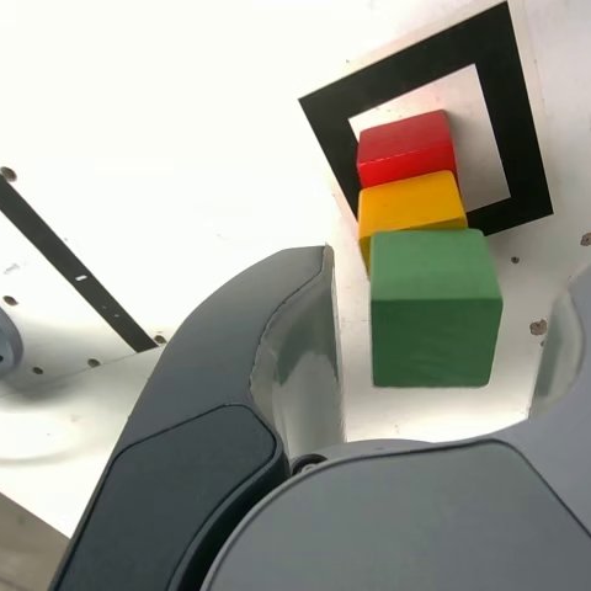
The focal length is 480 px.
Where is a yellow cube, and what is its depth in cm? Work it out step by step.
Pixel: (425, 202)
Opposite edges: (358, 232), (461, 203)
Apparent span = sqrt((461 - 358)^2 + (232 - 203)^2) = 107 px
Real span ≈ 3.7 cm
Distance from the camera = focal length * real span / apparent span = 480 * 3.7 / 107 = 16.6 cm
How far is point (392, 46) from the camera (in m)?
0.210
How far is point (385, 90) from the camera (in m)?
0.221
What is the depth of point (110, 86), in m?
0.231
